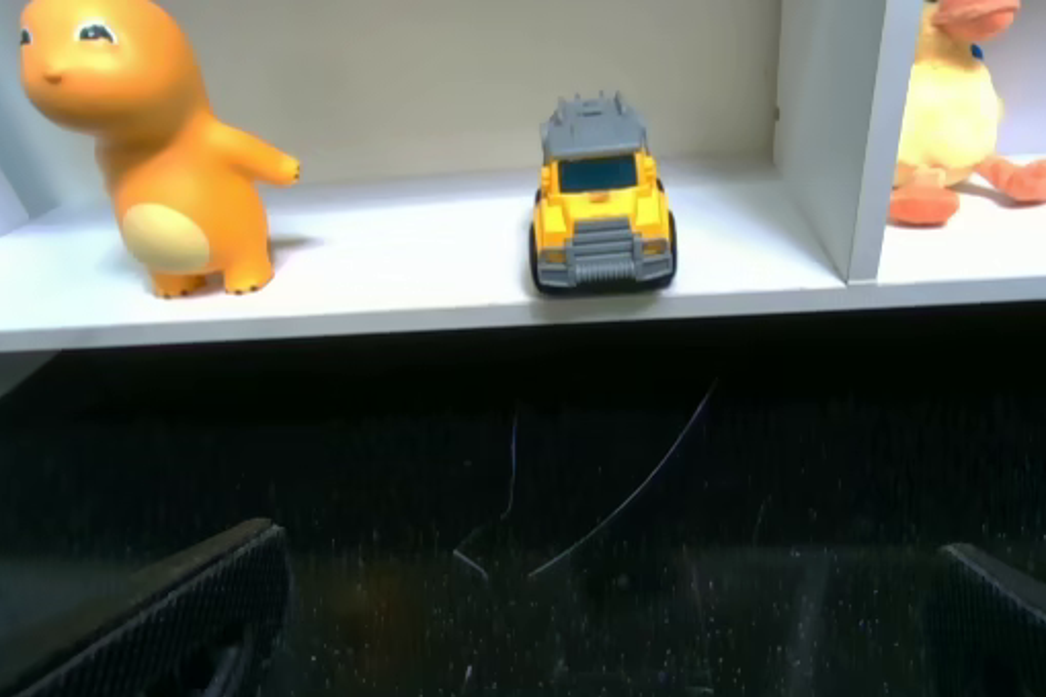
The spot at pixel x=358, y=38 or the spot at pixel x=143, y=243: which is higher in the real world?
the spot at pixel x=358, y=38

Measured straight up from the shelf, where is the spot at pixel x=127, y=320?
0.0 centimetres

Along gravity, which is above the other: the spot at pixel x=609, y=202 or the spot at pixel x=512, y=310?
the spot at pixel x=609, y=202

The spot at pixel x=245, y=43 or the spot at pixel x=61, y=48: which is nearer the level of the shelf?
the spot at pixel x=245, y=43

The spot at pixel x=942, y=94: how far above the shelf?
5.2 centimetres

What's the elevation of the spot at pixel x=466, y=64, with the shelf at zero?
6.9 centimetres

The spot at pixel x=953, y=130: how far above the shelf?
3.7 centimetres

